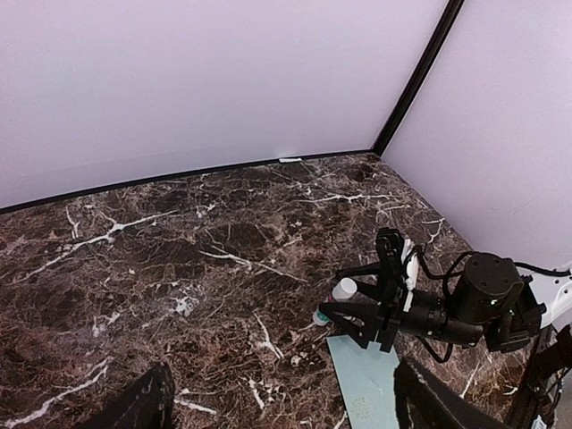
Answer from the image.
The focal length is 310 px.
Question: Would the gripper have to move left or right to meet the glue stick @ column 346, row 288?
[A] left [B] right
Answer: B

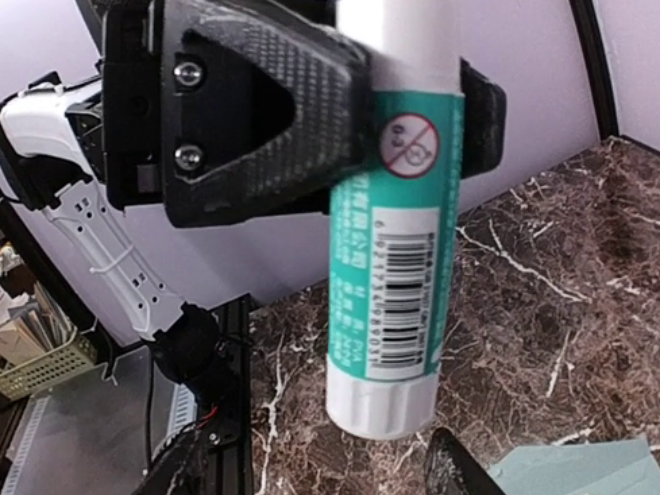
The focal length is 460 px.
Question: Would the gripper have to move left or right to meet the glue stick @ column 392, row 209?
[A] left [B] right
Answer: B

